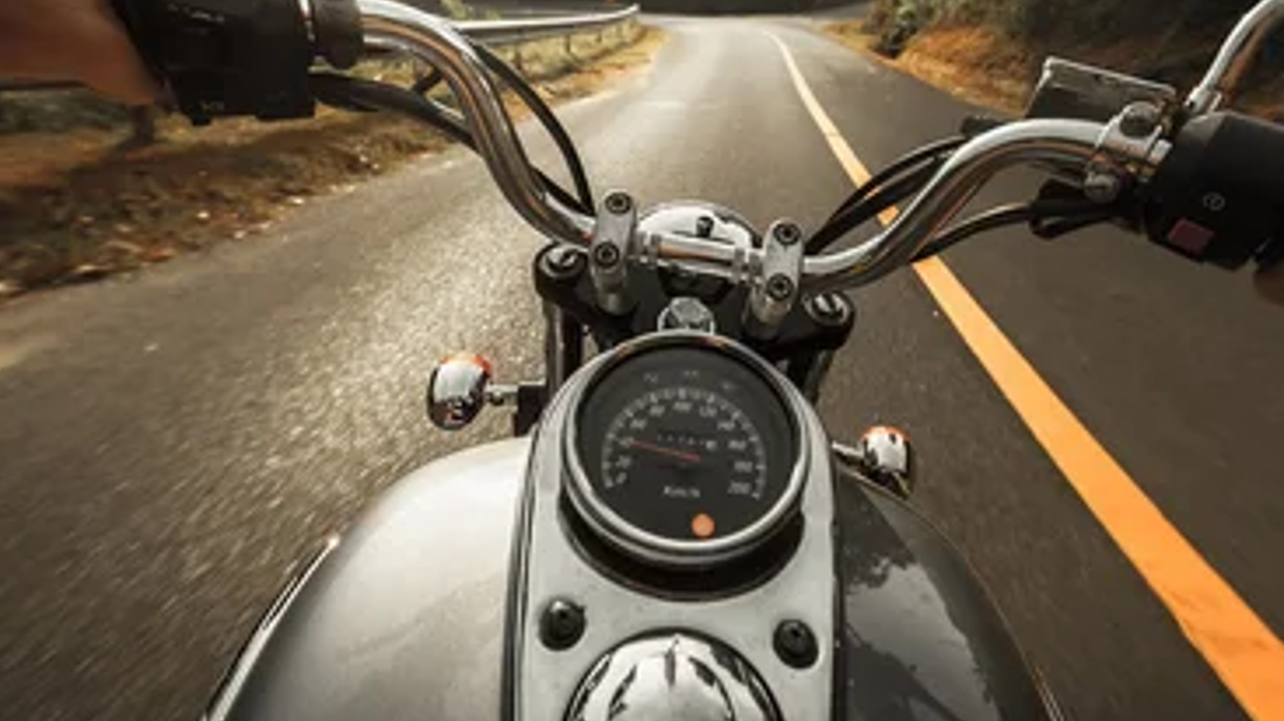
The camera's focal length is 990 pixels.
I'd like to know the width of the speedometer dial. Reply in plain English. For the speedometer dial, the width is 9.6 centimetres.
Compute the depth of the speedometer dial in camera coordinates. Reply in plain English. From the lens, the speedometer dial is about 41.9 centimetres away.
